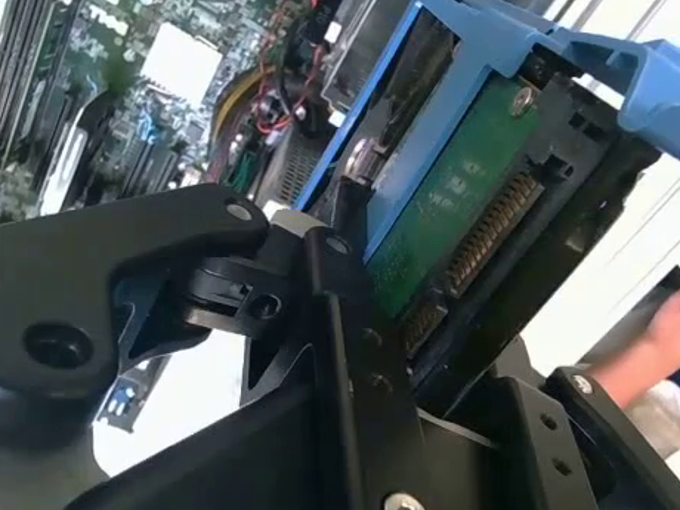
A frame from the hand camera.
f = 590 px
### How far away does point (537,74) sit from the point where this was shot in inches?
4.1

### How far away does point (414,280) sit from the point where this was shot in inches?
4.5

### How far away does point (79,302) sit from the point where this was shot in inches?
2.9

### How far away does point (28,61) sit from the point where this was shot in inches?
15.9

